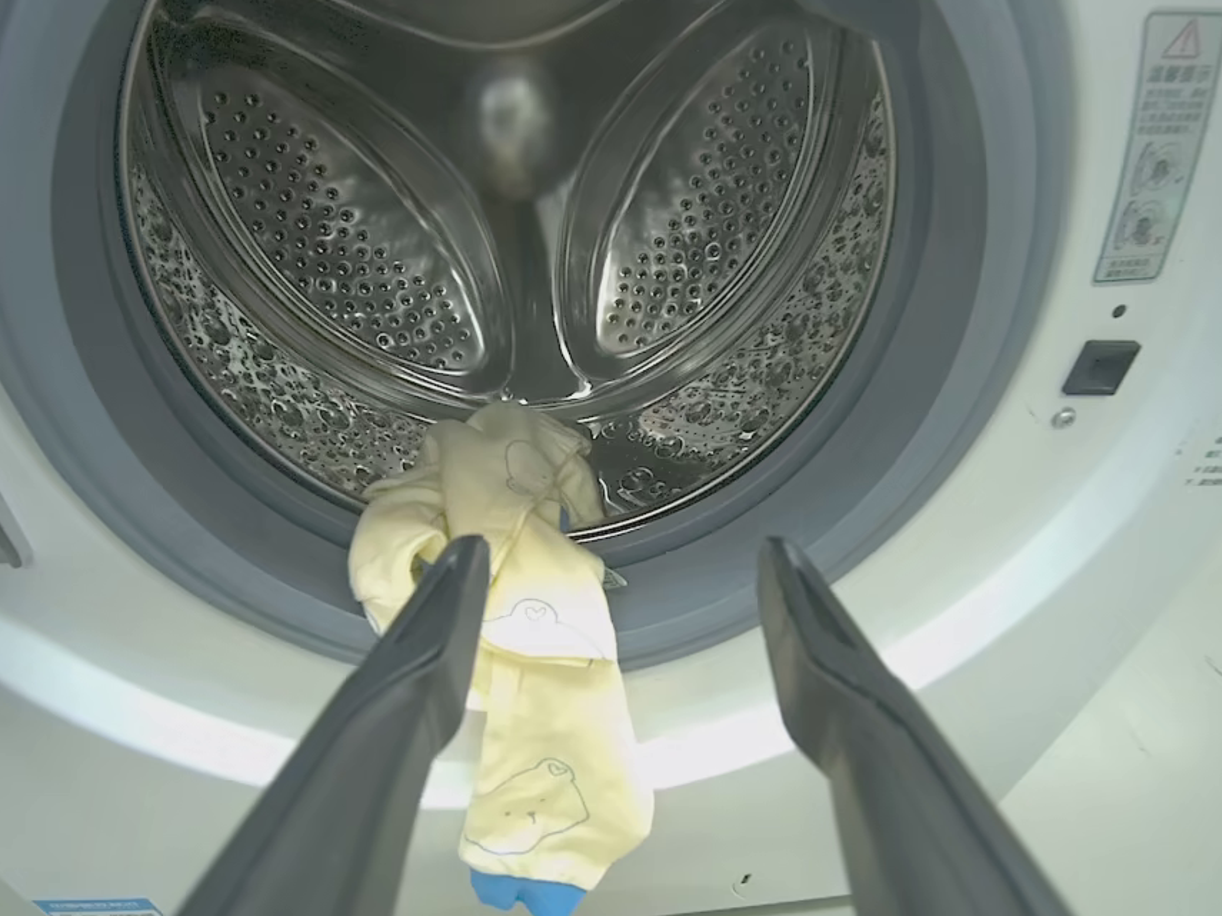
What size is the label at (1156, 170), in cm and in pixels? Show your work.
Real size ≈ 8.2 cm
Edges: (1135, 280), (1189, 11)
Size in pixels = √((1189 − 1135)² + (280 − 11)²) = 274 px
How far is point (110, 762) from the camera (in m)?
0.298
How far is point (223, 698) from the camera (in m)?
0.309
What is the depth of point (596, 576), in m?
0.328
